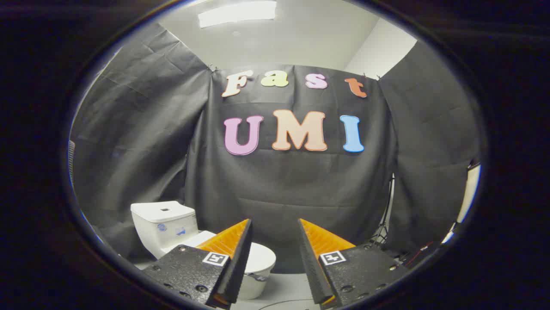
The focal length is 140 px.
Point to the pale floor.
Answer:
(288, 288)

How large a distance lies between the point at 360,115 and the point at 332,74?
1.604ft

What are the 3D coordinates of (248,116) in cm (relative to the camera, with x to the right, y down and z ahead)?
(-20.5, -31.9, 88.0)

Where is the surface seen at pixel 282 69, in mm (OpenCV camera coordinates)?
(31, -882, 963)

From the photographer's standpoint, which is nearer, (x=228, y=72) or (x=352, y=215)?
(x=352, y=215)

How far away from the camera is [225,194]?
0.759 m

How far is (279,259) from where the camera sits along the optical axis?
2.143ft

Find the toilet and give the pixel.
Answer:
(169, 228)

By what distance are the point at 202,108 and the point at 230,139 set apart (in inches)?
16.03

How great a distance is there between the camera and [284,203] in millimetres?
730

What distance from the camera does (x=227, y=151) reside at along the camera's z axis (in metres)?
0.824

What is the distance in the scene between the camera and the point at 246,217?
719 mm

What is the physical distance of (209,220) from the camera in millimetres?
731

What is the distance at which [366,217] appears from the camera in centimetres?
69.3

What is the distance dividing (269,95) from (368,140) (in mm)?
779

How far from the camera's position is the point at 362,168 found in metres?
0.735

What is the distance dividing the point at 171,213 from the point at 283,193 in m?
0.600
